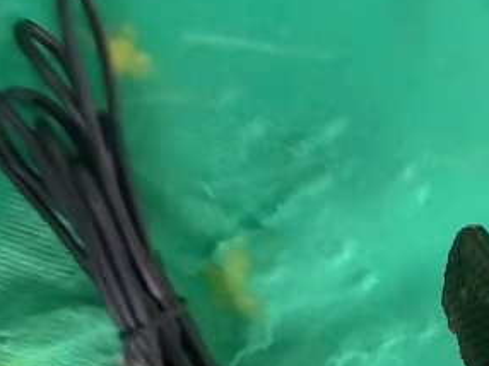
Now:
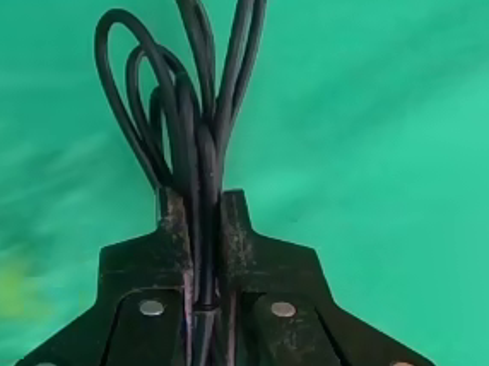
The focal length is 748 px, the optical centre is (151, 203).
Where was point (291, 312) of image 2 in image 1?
on the gripper
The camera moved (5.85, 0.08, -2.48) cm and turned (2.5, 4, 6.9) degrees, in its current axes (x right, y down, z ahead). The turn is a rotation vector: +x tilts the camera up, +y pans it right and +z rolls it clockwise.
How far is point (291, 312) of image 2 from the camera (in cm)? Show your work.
Match in image 1: it moves with the camera, so can't triangulate
Estimated depth ≈ 11.2 cm
